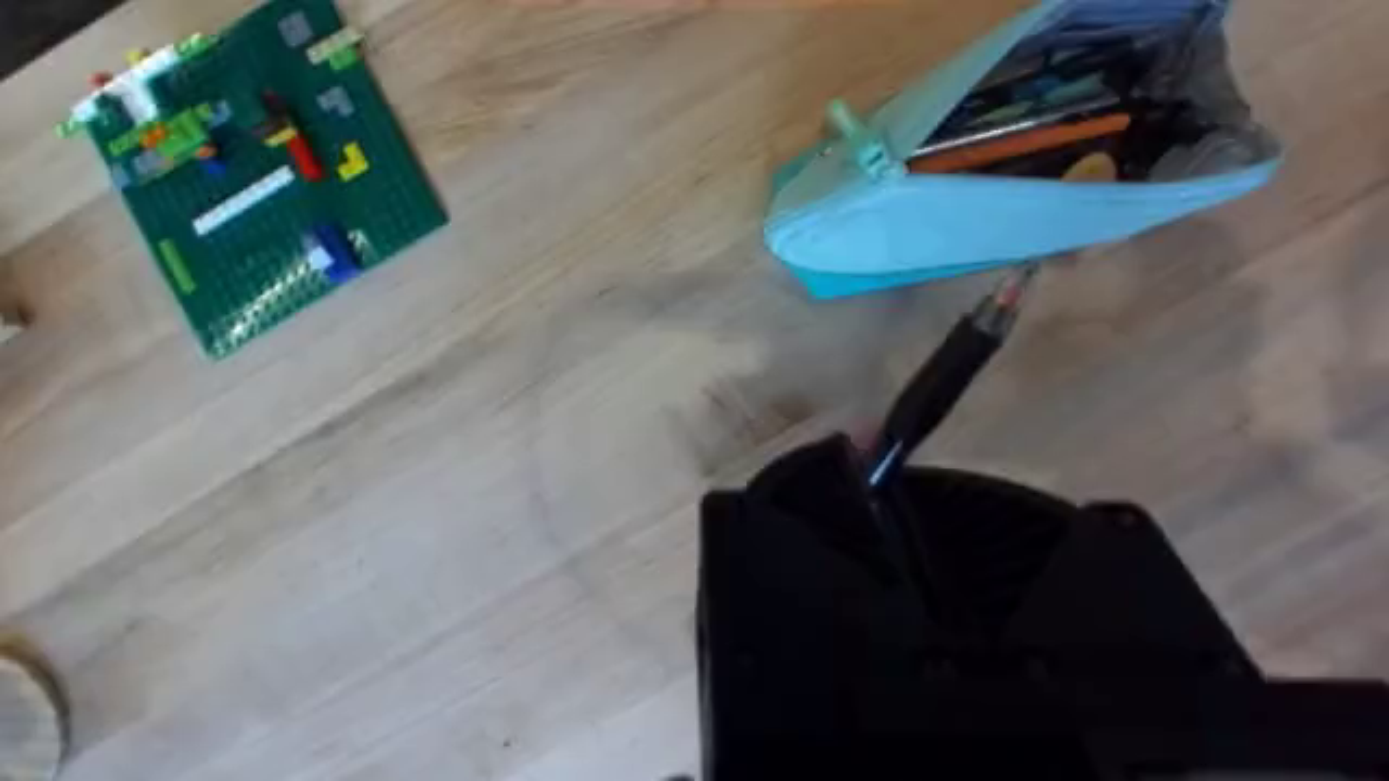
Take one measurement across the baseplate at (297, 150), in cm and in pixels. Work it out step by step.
Physical size ≈ 16.2 cm
Edge pixels: (144, 235), (385, 102)
Size in pixels = √((385 − 144)² + (235 − 102)²) = 275 px
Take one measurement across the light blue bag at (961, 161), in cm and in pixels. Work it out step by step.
Physical size ≈ 23.4 cm
Edge pixels: (767, 229), (1226, 70)
Size in pixels = √((1226 − 767)² + (229 − 70)²) = 486 px
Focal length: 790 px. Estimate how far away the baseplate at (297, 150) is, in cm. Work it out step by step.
Distance = focal length × physical size ÷ size in pixels = 790 × 16.2 ÷ 275 = 46.5 cm
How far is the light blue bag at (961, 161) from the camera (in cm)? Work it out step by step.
Distance = focal length × physical size ÷ size in pixels = 790 × 23.4 ÷ 486 = 38.0 cm
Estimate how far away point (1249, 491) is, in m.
0.432
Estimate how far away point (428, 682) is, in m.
0.461
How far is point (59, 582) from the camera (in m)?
0.473
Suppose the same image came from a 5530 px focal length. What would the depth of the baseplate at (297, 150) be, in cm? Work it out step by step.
Distance = focal length × physical size ÷ size in pixels = 5530 × 16.2 ÷ 275 = 325.8 cm
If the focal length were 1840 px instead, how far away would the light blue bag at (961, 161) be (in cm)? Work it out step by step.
Distance = focal length × physical size ÷ size in pixels = 1840 × 23.4 ÷ 486 = 88.6 cm
